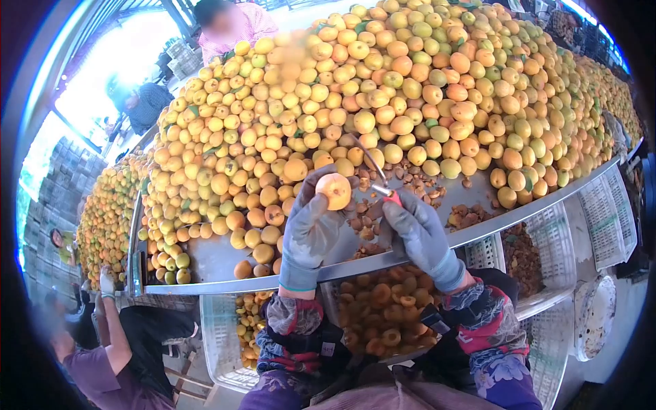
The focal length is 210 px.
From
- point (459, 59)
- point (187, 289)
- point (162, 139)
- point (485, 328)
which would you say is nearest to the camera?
point (485, 328)

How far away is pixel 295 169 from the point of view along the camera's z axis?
1.448 feet

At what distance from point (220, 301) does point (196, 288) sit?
349 millimetres

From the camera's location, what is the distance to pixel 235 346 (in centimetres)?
63.9

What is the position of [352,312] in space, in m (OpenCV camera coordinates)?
(0.039, 0.283, 0.513)

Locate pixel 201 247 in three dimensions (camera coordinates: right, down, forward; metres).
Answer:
(-0.390, 0.115, 0.504)

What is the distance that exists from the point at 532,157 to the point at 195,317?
1.435m

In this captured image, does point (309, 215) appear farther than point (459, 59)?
No

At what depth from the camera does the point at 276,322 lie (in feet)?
0.869

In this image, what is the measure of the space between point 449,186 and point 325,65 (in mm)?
397

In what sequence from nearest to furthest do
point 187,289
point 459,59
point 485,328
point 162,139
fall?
point 485,328
point 459,59
point 187,289
point 162,139

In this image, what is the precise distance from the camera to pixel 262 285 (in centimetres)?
36.8

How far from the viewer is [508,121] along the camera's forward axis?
0.339 meters

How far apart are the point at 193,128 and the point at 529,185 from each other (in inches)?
32.50

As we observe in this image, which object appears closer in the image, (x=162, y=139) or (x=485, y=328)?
(x=485, y=328)

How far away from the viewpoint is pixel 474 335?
8.22 inches

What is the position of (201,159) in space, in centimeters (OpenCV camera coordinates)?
(-37.3, -13.0, 48.0)

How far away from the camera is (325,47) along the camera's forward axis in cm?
37.3

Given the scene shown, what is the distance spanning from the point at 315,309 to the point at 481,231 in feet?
1.044

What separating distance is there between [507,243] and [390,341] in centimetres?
59.8

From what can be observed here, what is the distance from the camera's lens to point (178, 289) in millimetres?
405

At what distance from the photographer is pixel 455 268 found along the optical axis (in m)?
0.227

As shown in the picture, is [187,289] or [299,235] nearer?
[299,235]
